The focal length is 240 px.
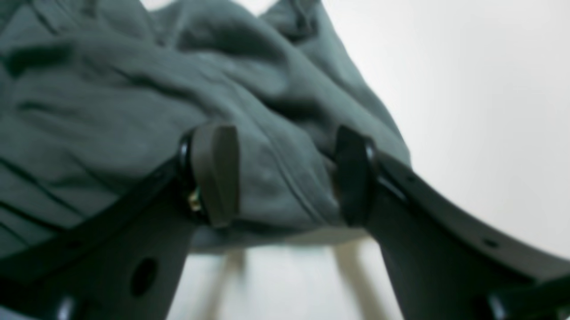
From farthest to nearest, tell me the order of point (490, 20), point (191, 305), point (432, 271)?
point (490, 20) > point (191, 305) > point (432, 271)

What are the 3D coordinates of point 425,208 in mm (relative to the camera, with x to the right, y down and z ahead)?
(36, 13, 64)

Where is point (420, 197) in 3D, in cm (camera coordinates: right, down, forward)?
(3.8, 1.0, 6.8)

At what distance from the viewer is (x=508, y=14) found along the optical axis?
20.4 cm

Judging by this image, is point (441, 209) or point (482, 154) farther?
point (482, 154)

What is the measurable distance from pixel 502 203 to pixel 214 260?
0.193m

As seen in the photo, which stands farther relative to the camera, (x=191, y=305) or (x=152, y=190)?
(x=191, y=305)

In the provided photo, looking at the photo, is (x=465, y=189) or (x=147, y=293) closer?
(x=147, y=293)

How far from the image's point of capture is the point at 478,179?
6.57 inches

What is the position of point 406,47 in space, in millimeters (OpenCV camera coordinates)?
(98, -91, 197)

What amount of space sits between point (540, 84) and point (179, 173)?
0.263 m

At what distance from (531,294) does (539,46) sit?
25.5cm

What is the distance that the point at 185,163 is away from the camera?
0.273 ft

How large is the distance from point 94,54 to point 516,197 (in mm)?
288

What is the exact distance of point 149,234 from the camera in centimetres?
6.9

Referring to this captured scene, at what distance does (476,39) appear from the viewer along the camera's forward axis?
0.650 feet

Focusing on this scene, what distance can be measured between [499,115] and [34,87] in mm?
316

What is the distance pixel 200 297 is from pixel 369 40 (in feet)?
0.730

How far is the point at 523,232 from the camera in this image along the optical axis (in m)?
0.157

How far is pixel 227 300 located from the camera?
0.145 m

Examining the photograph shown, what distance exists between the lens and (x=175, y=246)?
8.2 centimetres

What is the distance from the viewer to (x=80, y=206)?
0.132 m

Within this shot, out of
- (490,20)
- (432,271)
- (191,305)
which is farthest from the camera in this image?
(490,20)
